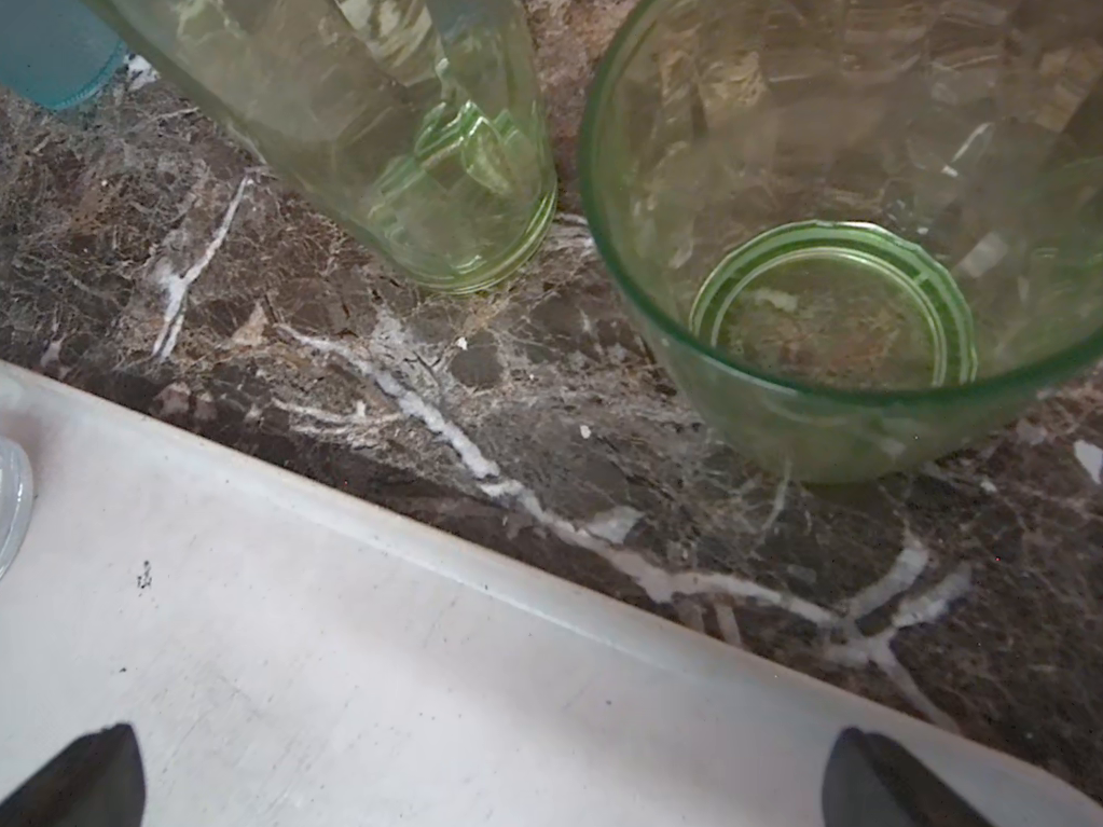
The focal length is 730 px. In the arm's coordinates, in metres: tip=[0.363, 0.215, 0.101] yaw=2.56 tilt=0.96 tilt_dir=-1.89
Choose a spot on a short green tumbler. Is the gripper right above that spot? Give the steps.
Short green tumbler: at (920, 136)
Where the gripper would land: (602, 754)
Offset right in the image ~ 0.082 m
Offset up in the image ~ 0.109 m
Image right, in the arm's axes = (cos(yaw), sin(yaw)) = (cos(2.56), sin(2.56)) = (-0.836, 0.549)
Image up, in the arm's axes = (-sin(yaw), cos(yaw)) = (-0.549, -0.836)
Move = offset right * image right + offset up * image up = 0.082 * (-0.836, 0.549) + 0.109 * (-0.549, -0.836) = (-0.128, -0.046) m
New position = tip + move = (0.363, 0.215) + (-0.128, -0.046) = (0.235, 0.169) m
Length of the move = sqrt((-0.128)**2 + (-0.046)**2) = 0.136 m
Lined up (within 0.02 m)? 0.136 >= 0.02, so no
